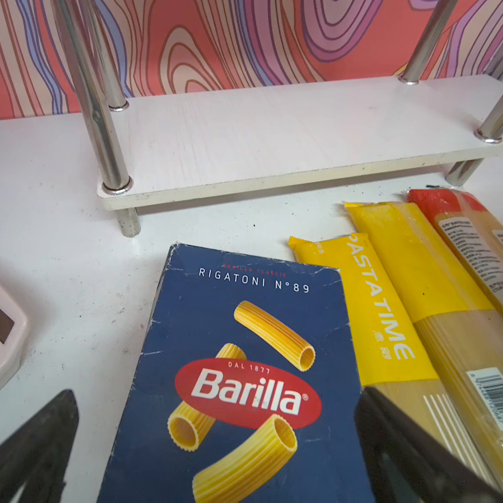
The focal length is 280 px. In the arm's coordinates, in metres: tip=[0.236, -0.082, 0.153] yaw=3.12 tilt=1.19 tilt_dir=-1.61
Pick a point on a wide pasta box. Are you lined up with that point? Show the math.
Wide pasta box: pixel (238, 420)
Where the gripper would land if lowered straight down: (207, 448)
Gap right in the image ≈ 0.018 m
Gap up in the image ≈ 0.013 m
Image right, in the arm's axes = (cos(yaw), sin(yaw)) = (cos(3.12), sin(3.12)) = (-1.000, 0.022)
Image up, in the arm's axes = (-sin(yaw), cos(yaw)) = (-0.022, -1.000)
Move = gap right * image right + gap up * image up = 0.018 * (-1.000, 0.022) + 0.013 * (-0.022, -1.000) = (-0.018, -0.013) m
Goal = tip + move = (0.236, -0.082) + (-0.018, -0.013) = (0.218, -0.095) m
Length of the move = sqrt((-0.018)^2 + (-0.013)^2) = 0.022 m
Lined up (within 0.02 m)? 0.022 >= 0.02, so no
